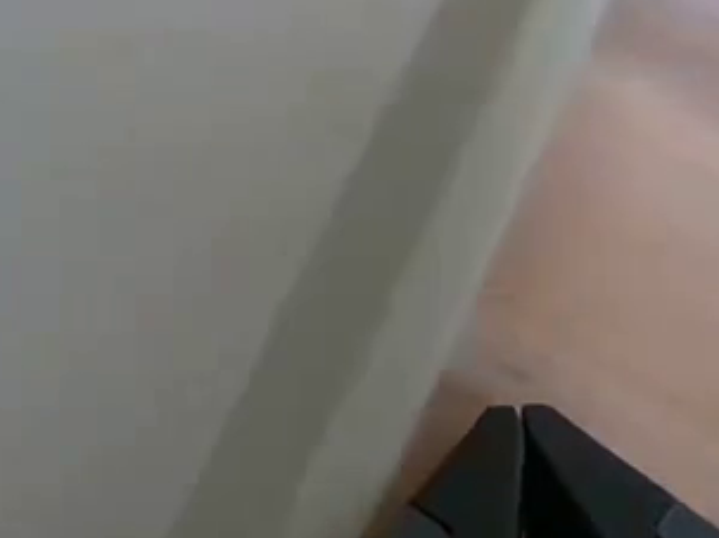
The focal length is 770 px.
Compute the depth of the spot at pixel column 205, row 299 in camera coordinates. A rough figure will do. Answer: approximately 12 cm
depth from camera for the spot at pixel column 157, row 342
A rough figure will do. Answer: approximately 11 cm
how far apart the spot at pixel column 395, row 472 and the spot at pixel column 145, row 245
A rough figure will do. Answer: approximately 5 cm
